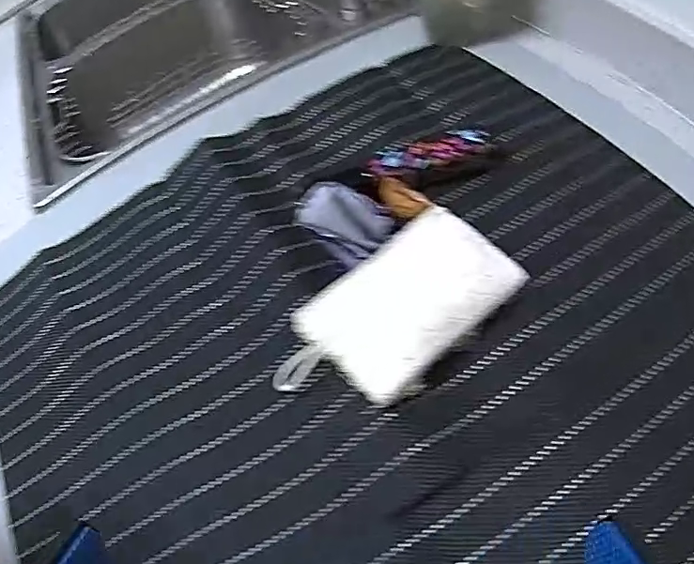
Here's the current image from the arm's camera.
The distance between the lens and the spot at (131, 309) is 348 millimeters.
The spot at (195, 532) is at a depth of 251 millimeters.
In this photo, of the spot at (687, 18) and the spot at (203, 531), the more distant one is the spot at (687, 18).
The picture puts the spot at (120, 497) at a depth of 270 millimeters.
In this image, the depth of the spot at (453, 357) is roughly 280 millimeters.
